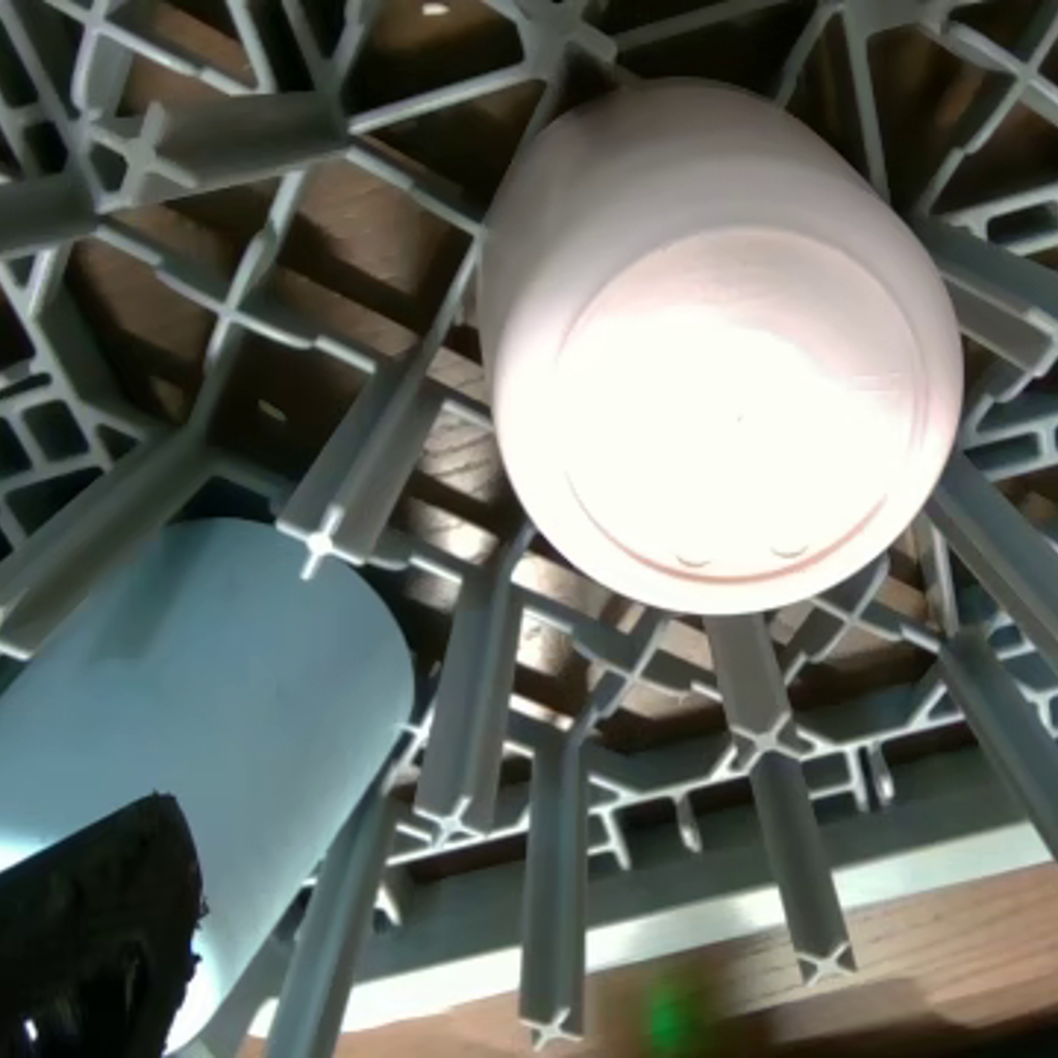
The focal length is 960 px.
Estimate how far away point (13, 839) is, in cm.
13.9
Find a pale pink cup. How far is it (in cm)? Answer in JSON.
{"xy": [724, 336], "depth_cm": 10.9}
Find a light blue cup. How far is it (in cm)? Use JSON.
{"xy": [154, 733], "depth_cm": 15.8}
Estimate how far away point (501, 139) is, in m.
0.190
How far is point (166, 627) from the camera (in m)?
0.176
